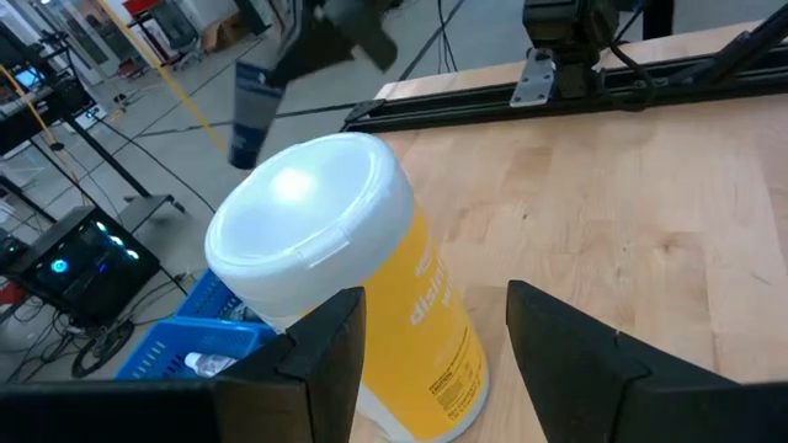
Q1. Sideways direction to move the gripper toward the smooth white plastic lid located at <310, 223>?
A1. Left.

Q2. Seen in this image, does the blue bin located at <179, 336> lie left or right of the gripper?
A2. Left.

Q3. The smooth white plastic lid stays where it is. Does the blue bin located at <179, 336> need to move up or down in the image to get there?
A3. Up.

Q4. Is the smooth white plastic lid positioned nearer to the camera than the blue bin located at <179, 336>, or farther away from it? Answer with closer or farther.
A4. Closer.

